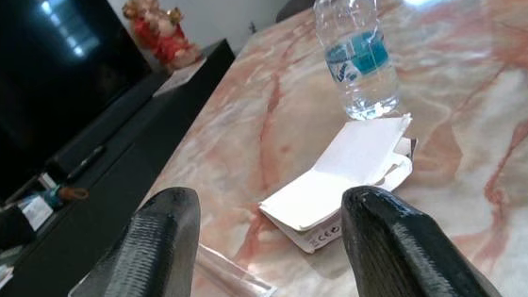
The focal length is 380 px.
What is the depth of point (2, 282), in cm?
86.3
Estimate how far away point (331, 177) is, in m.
0.298
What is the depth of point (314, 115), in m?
0.424
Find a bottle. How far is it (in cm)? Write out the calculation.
Position in the image: (350, 35)
Edges: (323, 45), (380, 29)
Apparent size = sqrt((380 - 323)**2 + (45 - 29)**2) = 59 px
True size ~ 4.8 cm
Depth = focal length * true size / apparent size = 380 * 4.8 / 59 = 30.9 cm
